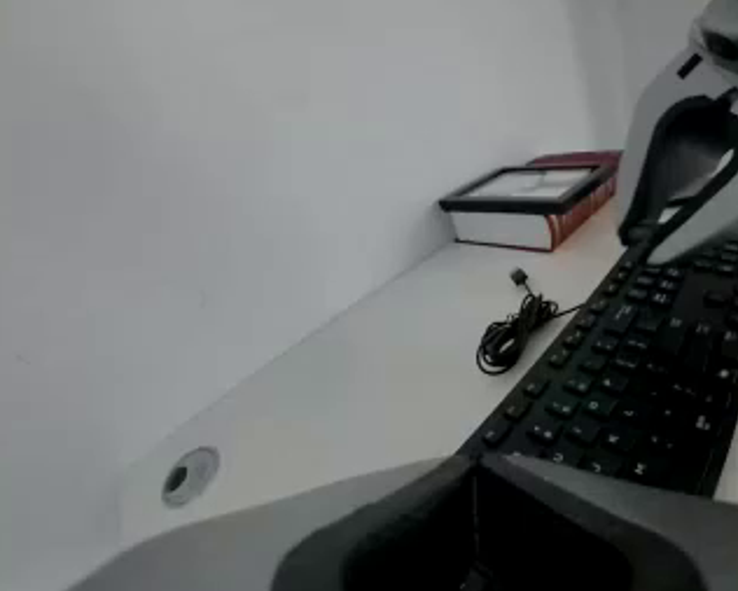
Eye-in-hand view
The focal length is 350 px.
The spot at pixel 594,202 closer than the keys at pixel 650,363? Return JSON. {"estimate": false}
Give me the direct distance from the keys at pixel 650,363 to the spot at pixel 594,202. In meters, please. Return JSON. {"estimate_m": 0.298}
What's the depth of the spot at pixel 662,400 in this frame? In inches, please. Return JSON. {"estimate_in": 5.7}
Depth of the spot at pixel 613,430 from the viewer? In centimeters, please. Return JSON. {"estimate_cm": 14.7}
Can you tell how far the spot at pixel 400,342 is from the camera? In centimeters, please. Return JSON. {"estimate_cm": 35.3}
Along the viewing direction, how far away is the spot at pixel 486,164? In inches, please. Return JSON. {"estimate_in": 21.1}
